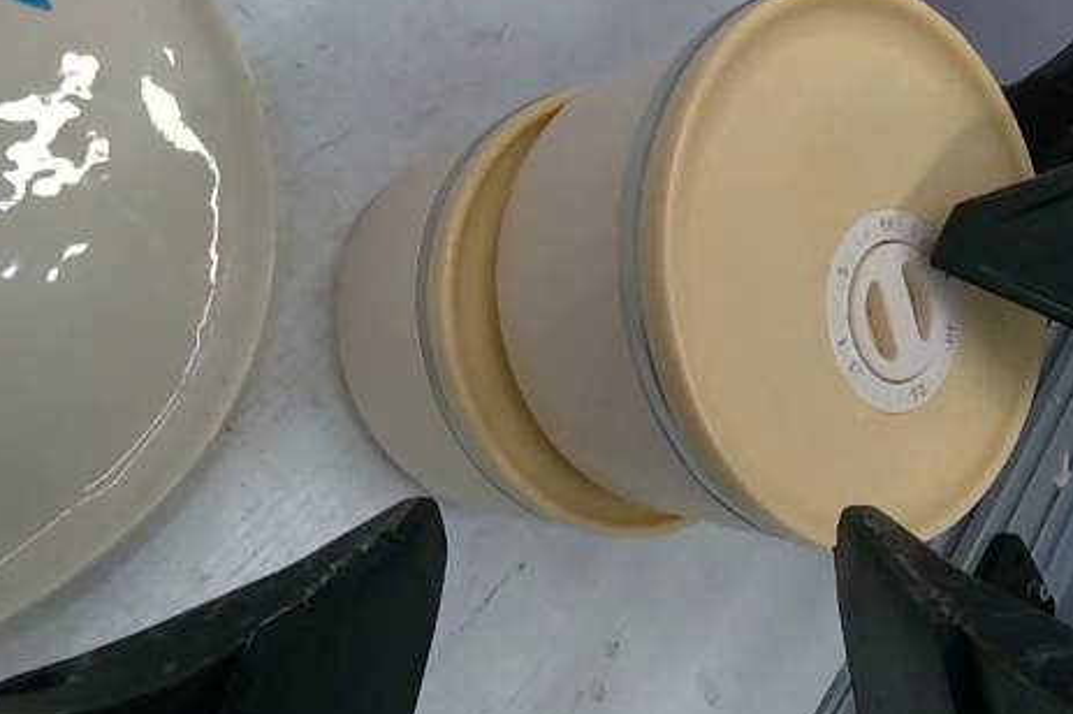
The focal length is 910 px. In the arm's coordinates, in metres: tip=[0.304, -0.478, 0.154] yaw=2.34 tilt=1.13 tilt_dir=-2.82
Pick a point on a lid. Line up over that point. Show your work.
Lid: at (837, 376)
Where the gripper would land: (317, 504)
Gap right in the picture ≈ 0.048 m
Gap up in the picture ≈ 0.028 m
Picture right, in the arm's axes = (cos(yaw), sin(yaw)) = (cos(2.34), sin(2.34)) = (-0.696, 0.718)
Picture up, in the arm's axes = (-sin(yaw), cos(yaw)) = (-0.718, -0.696)
Move = gap right × picture right + gap up × picture up = 0.048 × (-0.696, 0.718) + 0.028 × (-0.718, -0.696) = (-0.054, 0.015) m
Target = tip + move = (0.304, -0.478) + (-0.054, 0.015) = (0.250, -0.463) m
Distance to move = √((-0.054)² + 0.015²) = 0.056 m
Lined up before the move (within 0.02 m)? 0.056 ≥ 0.02, so no
